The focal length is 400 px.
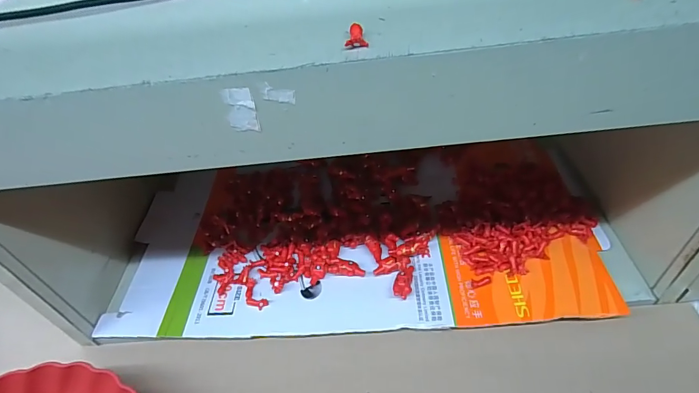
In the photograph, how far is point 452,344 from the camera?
0.366 metres

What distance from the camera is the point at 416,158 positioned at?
540 mm

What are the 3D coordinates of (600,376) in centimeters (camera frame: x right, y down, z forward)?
(21.5, 15.4, 34.2)

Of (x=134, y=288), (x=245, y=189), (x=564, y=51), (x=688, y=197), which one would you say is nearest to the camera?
(x=564, y=51)

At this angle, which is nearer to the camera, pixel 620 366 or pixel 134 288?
pixel 620 366

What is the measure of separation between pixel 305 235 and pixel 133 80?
0.278m

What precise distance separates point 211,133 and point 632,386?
384mm

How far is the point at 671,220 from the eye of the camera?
1.153 feet

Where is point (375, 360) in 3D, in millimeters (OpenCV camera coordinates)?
(23, 150, 366)

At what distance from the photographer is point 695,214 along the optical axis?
32.3 cm

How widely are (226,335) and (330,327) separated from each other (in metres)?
0.102

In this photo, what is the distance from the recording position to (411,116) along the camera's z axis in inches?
8.90

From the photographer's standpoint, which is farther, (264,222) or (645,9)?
(264,222)

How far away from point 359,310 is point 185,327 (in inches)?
6.88

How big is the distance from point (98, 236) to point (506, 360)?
424 millimetres

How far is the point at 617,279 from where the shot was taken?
39.6 centimetres

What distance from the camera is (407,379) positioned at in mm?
353

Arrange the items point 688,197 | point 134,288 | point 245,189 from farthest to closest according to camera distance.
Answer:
point 245,189 > point 134,288 > point 688,197

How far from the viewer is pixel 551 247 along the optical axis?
1.376 feet

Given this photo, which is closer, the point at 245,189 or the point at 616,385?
the point at 616,385

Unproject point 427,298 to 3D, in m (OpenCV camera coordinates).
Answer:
(0.078, 0.102, 0.398)

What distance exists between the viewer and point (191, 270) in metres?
0.450

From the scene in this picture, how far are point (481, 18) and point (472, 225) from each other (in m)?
0.261
